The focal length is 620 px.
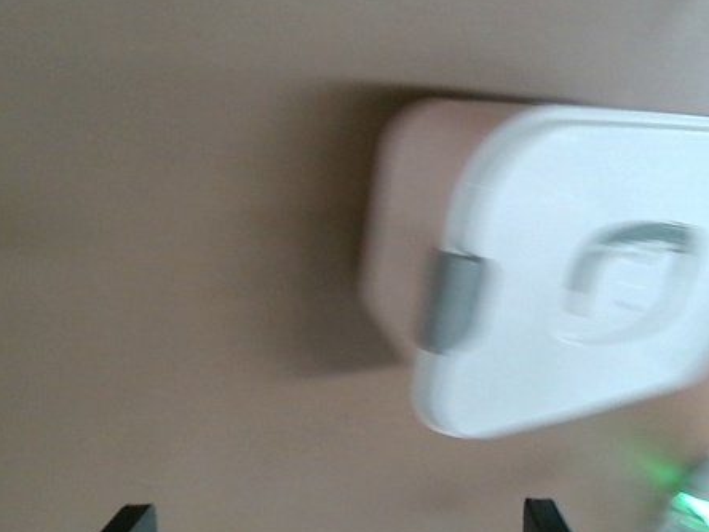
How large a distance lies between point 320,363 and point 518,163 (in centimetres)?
27.6

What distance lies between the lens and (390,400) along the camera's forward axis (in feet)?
2.00

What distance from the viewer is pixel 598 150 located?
0.37m

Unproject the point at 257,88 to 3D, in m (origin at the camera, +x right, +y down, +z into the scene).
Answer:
(-0.064, -0.119, 0.421)

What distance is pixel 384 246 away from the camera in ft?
1.51

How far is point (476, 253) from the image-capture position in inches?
14.22

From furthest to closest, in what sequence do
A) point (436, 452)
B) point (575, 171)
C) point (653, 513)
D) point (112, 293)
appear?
1. point (653, 513)
2. point (436, 452)
3. point (112, 293)
4. point (575, 171)

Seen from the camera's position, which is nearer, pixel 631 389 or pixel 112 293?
pixel 112 293

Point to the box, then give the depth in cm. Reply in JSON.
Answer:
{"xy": [602, 264], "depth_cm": 41.9}

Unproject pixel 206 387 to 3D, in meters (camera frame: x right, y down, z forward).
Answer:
(-0.119, 0.099, 0.505)

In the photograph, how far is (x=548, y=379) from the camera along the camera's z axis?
447 mm

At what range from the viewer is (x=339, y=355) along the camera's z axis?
555 millimetres

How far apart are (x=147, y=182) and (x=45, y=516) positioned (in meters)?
0.28

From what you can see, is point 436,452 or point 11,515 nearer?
point 11,515

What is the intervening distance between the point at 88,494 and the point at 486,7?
1.618ft

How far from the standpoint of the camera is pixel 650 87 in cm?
58.5

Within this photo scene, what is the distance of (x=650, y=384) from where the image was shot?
518 mm

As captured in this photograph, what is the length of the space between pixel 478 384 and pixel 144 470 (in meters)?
0.29
